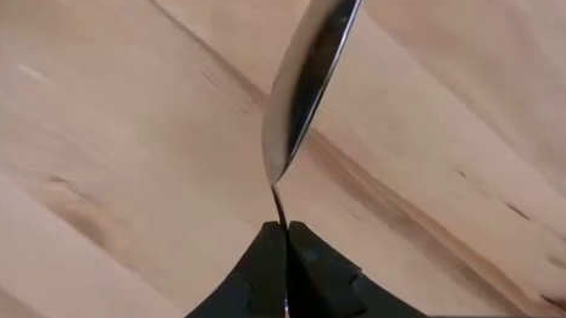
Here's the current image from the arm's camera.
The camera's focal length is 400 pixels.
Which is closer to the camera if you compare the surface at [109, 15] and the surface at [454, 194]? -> surface at [109, 15]
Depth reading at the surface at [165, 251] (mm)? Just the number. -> 162
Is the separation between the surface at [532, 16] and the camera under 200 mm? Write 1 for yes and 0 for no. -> 1
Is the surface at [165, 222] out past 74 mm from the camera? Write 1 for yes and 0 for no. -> 1
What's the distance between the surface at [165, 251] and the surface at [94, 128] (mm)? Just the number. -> 58
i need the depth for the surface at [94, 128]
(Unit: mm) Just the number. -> 151
